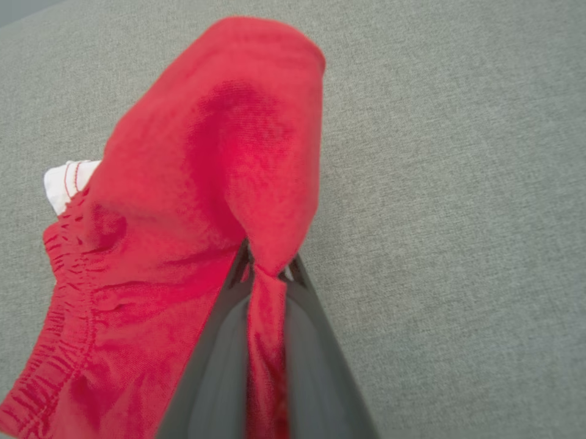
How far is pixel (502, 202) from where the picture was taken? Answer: 16.8 centimeters
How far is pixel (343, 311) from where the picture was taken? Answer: 15.6 centimeters
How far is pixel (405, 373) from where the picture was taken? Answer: 14.9 centimeters
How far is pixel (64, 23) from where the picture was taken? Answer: 24.6 centimeters
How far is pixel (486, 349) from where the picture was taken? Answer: 15.1 centimeters
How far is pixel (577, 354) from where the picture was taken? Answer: 15.0 centimeters
